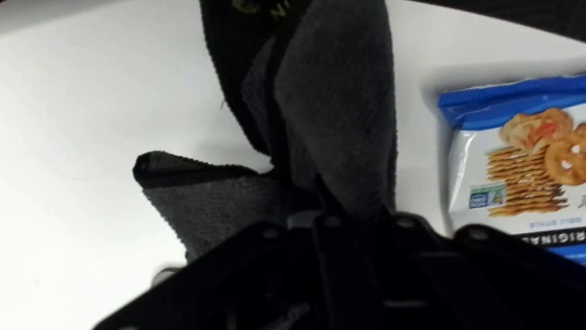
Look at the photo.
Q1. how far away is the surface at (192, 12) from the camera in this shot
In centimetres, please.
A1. 31.9 centimetres

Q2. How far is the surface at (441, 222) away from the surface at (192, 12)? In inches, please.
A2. 9.4 inches

